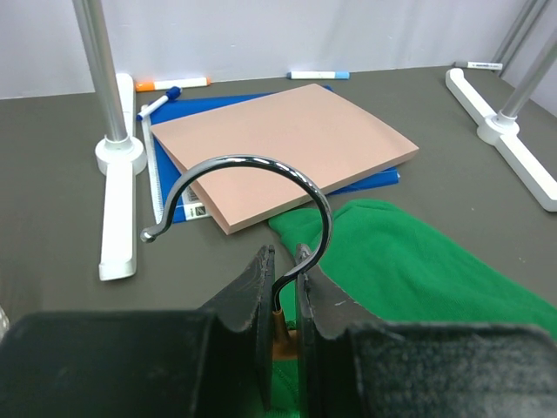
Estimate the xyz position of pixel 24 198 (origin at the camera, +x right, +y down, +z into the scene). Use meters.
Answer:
(-0.299, -0.012, 0.389)

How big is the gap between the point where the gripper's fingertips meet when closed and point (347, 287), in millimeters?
171

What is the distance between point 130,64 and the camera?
1.754ft

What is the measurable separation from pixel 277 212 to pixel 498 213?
311 millimetres

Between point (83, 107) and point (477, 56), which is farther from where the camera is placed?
point (477, 56)

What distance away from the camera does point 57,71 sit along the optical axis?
0.507 meters

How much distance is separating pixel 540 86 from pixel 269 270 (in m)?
0.870

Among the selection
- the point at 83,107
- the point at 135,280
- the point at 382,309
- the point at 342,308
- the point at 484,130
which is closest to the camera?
the point at 342,308

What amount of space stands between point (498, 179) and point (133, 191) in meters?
0.515

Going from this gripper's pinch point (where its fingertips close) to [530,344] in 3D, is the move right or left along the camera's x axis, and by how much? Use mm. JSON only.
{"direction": "right", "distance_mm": 23}

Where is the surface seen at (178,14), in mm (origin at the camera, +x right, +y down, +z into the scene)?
(-157, -293, 506)

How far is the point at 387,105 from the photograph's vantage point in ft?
2.012

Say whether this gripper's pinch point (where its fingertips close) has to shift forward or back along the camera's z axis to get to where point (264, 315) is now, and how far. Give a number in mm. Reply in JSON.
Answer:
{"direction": "back", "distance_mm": 60}

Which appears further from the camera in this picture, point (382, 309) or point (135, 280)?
point (135, 280)

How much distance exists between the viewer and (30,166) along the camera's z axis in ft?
1.389

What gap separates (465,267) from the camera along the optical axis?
0.338 metres

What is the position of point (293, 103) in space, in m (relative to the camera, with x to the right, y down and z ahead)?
(0.017, -0.172, 0.551)

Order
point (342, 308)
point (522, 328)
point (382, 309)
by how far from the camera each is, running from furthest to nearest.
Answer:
point (382, 309), point (342, 308), point (522, 328)

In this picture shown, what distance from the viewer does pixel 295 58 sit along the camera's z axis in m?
0.623

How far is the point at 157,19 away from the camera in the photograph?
19.75 inches

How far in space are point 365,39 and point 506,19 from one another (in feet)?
1.107

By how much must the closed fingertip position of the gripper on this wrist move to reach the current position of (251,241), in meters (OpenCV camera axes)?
(-0.037, 0.017, 0.236)

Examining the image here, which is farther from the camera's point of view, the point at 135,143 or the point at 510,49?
the point at 510,49

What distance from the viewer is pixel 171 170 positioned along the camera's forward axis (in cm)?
43.5

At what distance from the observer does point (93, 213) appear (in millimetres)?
386

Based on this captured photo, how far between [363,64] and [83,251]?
1.965 feet

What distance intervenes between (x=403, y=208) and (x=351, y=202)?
0.127 metres
